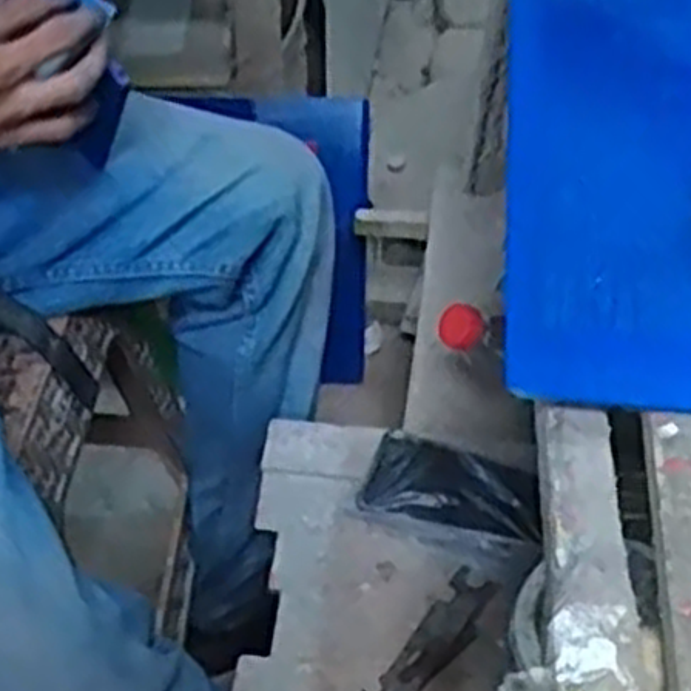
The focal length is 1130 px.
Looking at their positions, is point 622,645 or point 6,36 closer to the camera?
point 622,645

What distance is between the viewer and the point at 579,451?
0.549m

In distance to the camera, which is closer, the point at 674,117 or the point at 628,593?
the point at 628,593

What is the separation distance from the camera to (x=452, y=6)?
6.060 feet

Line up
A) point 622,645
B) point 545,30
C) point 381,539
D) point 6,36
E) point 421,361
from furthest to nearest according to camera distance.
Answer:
1. point 421,361
2. point 381,539
3. point 545,30
4. point 6,36
5. point 622,645

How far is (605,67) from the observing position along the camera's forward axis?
27.73 inches

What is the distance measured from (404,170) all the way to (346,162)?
0.383 metres

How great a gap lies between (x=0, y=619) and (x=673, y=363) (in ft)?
1.189

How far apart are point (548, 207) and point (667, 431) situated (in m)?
0.150

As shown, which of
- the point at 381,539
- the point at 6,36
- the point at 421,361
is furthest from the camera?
the point at 421,361

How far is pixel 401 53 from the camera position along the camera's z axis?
1910mm

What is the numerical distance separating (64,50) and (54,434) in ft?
0.813

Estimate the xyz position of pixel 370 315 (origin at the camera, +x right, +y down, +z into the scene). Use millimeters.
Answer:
(32, -35, 1369)

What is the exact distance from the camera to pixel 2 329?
2.481ft

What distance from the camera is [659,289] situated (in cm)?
58.0

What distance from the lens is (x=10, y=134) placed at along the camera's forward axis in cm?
65.7

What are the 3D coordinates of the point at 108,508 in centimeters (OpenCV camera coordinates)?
(-25.4, 17.7, 124.1)

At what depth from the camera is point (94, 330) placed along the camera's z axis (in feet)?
2.732

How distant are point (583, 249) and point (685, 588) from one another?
20.0 centimetres

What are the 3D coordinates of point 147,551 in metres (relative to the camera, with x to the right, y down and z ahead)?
(-0.207, 0.217, 1.202)

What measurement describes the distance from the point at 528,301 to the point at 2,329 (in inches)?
14.38

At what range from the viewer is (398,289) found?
1.392 metres

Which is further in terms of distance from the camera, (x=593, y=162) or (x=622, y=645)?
(x=593, y=162)
